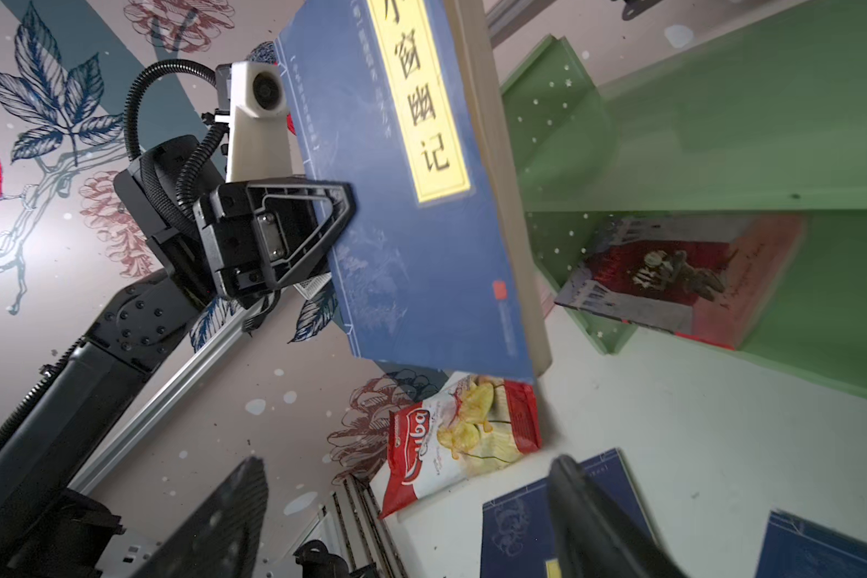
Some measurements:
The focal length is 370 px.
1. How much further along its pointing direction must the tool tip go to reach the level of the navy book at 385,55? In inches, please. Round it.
5 in
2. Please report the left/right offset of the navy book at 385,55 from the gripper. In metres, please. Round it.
0.01 m left
